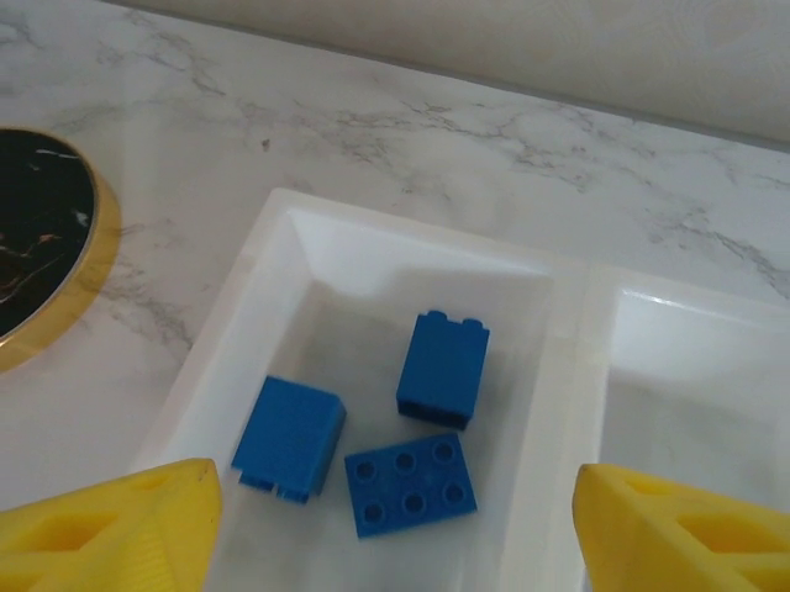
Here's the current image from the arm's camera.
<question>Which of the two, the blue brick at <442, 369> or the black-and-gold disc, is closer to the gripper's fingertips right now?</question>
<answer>The blue brick.</answer>
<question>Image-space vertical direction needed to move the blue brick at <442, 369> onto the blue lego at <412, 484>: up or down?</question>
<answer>Down.</answer>
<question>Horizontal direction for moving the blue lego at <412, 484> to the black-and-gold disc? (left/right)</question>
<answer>Left.</answer>
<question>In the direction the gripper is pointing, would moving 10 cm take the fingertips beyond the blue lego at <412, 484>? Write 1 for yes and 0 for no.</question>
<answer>1</answer>
